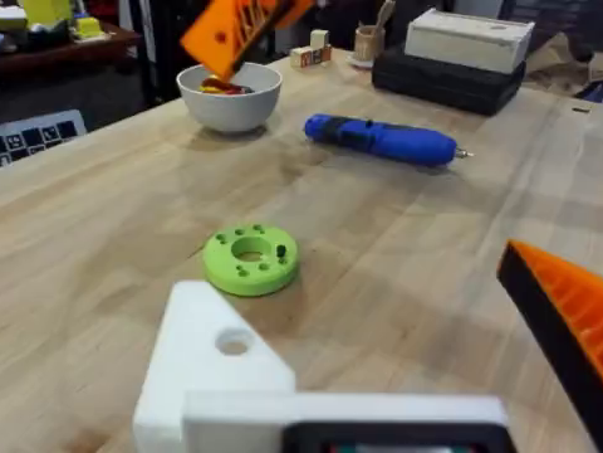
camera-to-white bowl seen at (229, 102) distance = 61 centimeters
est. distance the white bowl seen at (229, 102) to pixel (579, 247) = 45 centimeters
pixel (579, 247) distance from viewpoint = 49 centimeters
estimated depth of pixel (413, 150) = 60 centimeters
